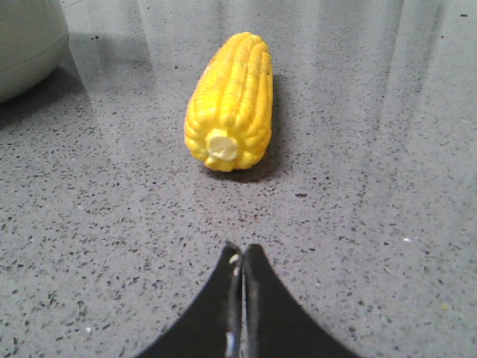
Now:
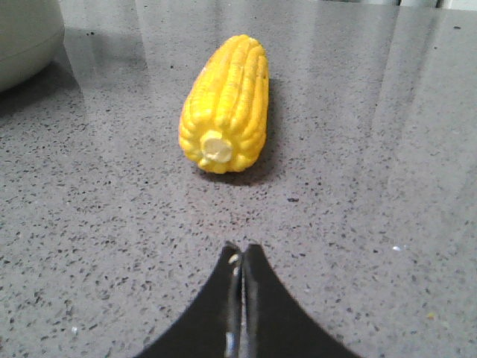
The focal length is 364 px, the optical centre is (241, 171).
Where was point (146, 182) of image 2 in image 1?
[154, 182]
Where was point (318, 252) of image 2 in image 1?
[328, 246]
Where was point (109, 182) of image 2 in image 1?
[117, 184]
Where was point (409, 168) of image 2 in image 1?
[418, 159]
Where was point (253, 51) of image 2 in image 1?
[256, 48]
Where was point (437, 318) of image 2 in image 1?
[451, 309]
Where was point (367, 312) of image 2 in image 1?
[380, 305]
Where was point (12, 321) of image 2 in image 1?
[27, 323]
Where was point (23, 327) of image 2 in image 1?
[38, 328]
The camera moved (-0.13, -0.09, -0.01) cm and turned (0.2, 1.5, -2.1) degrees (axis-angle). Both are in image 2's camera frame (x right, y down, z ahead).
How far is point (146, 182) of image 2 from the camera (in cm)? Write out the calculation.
In image 1: (154, 182)
Lens distortion: small
Without the rotation = (154, 182) rotated by (-0.2, -1.5, 2.1) degrees = (143, 180)
Disparity in x = 143 − 146 = -3 px, too small to triangulate
Depth by eye ≈ 21.7 cm
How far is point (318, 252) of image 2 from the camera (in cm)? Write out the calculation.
In image 1: (328, 246)
Lens distortion: small
Without the rotation = (328, 246) rotated by (-0.2, -1.5, 2.1) degrees = (315, 250)
Disparity in x = 315 − 318 = -3 px, too small to triangulate
Depth by eye ≈ 17.6 cm
